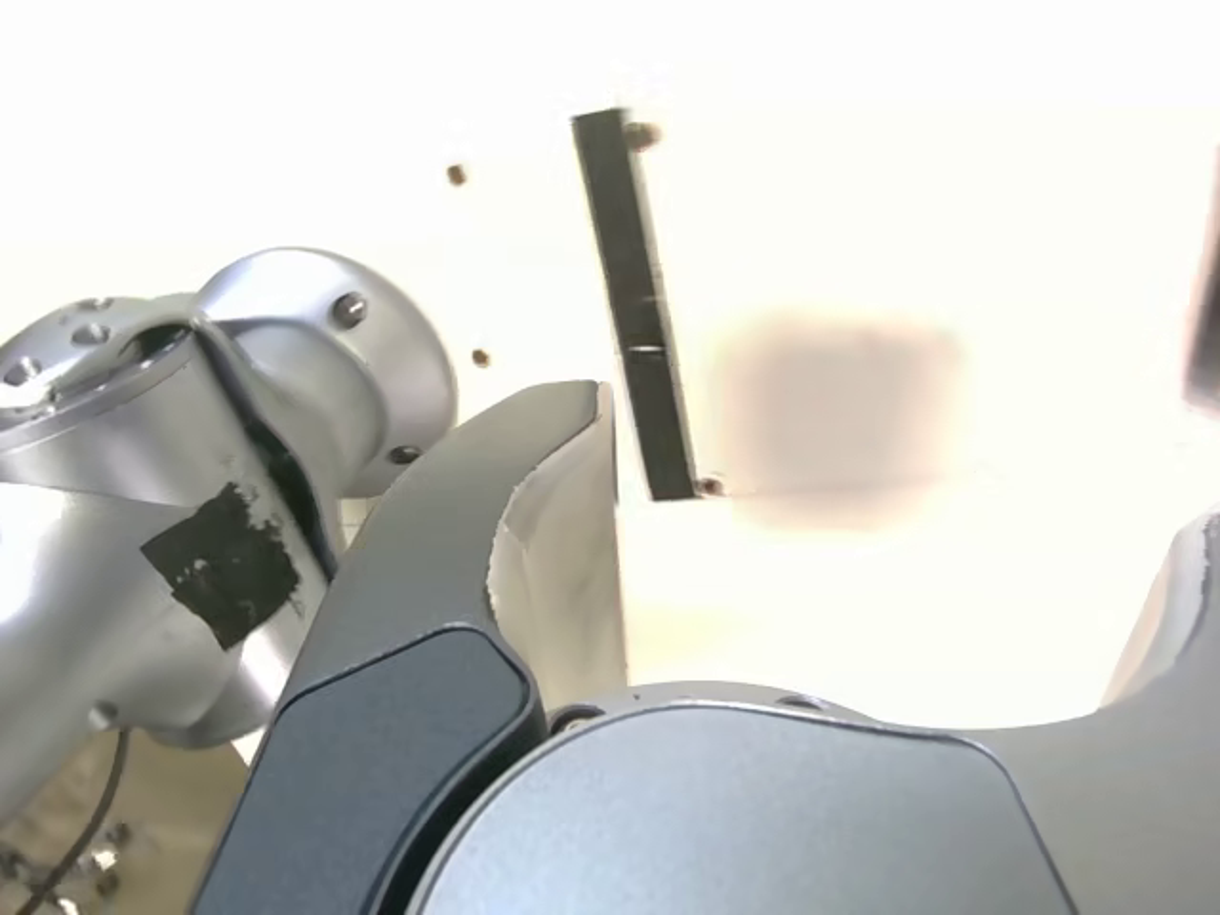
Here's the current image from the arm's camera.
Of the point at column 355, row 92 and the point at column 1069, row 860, the point at column 1069, row 860 is higher.
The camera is 0.25 metres above the work surface.
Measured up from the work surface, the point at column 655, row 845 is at 0.22 metres.
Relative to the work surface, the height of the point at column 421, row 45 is 0.00 metres.
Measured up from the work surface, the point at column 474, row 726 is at 0.21 metres.
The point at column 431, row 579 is 0.19 metres above the work surface.
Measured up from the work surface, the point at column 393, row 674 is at 0.21 metres.
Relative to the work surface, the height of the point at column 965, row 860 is 0.22 metres.
